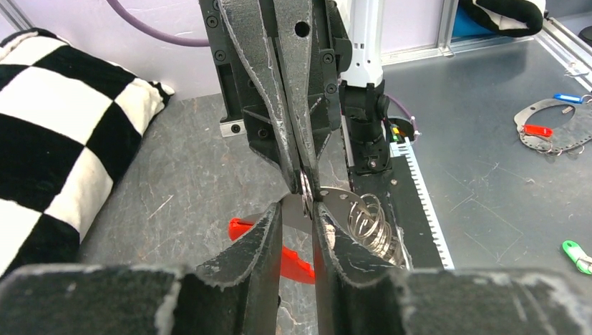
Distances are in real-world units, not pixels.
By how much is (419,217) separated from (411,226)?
0.022 metres

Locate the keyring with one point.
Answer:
[341,202]

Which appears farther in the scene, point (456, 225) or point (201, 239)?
point (201, 239)

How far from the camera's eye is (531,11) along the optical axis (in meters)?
0.687

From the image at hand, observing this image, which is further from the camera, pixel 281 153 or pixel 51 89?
pixel 51 89

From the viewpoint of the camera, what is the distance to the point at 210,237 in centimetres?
56.9

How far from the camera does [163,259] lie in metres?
0.557

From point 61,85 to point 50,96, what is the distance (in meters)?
0.042

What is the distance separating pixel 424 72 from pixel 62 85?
0.805 meters

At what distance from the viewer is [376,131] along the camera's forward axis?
0.600m

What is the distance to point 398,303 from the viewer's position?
0.031 m

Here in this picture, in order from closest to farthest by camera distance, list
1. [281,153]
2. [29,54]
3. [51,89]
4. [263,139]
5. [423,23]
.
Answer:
[281,153] < [263,139] < [51,89] < [29,54] < [423,23]

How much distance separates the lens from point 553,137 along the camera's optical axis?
55.7 centimetres

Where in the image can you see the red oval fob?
(296, 265)

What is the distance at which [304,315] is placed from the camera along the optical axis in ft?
1.474

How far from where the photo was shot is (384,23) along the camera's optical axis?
77.6cm

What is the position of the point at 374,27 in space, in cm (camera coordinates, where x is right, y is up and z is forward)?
(11.9, 21.4, 47.0)

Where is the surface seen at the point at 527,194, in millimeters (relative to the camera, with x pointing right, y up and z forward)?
(381, -44, 500)

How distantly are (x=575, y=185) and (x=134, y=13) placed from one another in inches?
38.37
